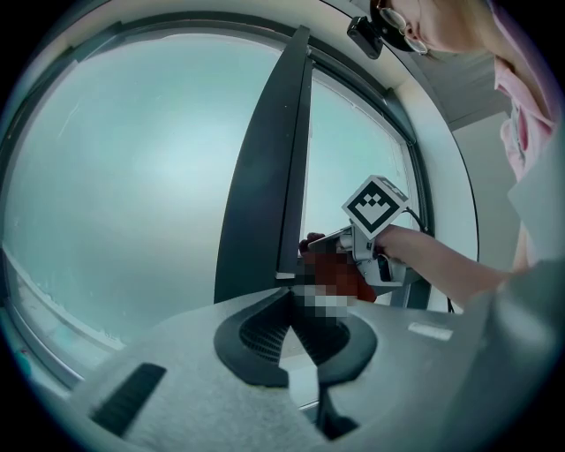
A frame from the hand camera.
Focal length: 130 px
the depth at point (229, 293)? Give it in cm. 14.7
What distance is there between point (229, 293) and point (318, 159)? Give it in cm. 38.8
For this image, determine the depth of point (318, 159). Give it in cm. 36.3
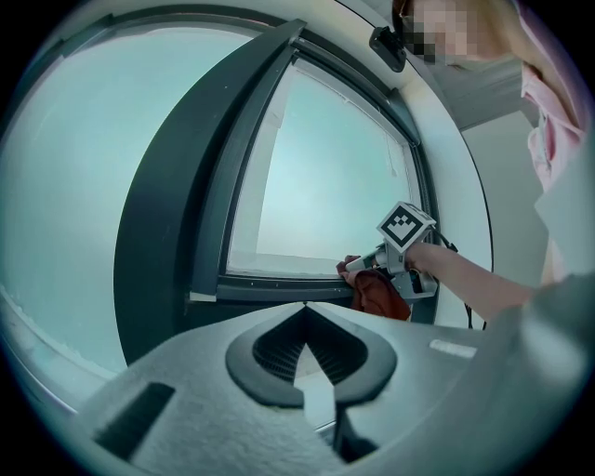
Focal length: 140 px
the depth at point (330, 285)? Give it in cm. 25.0
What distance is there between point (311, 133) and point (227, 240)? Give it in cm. 36.7
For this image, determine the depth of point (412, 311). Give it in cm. 54.9
